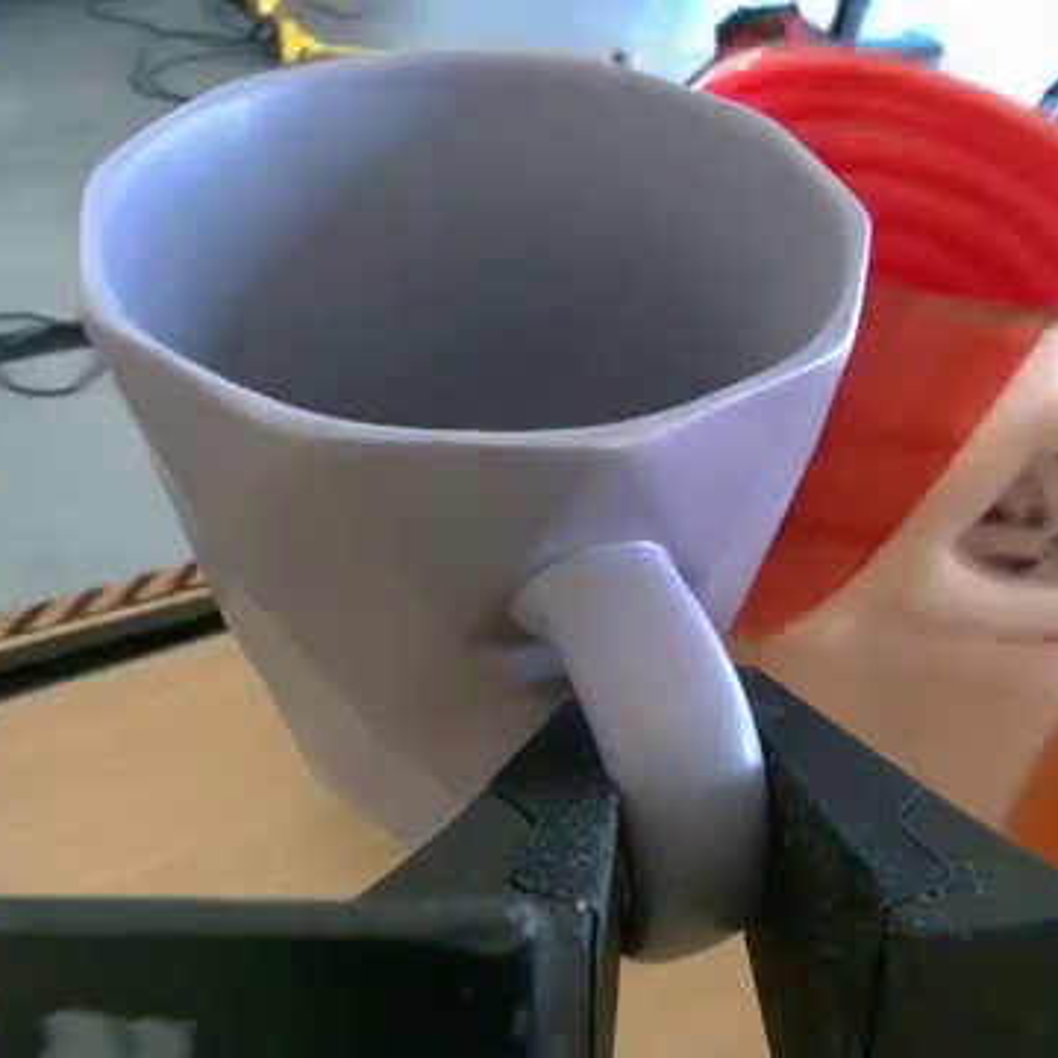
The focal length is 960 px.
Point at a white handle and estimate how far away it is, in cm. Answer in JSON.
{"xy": [609, 603], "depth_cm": 8.2}
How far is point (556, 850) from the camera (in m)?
0.064
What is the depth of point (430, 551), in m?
0.082
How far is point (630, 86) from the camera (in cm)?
11.9
